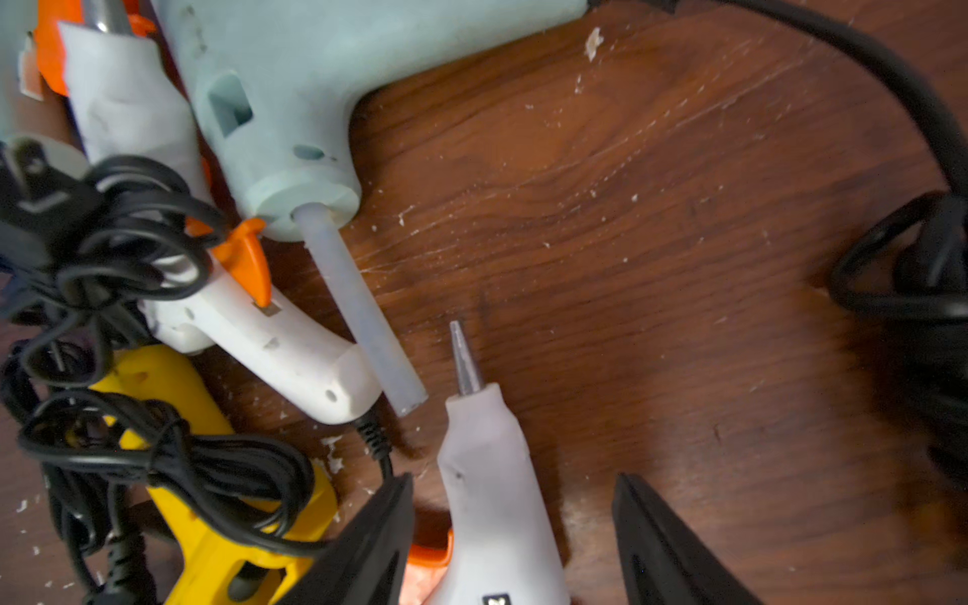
Q: Can you see a white glue gun? Answer yes or no.
A: Yes.
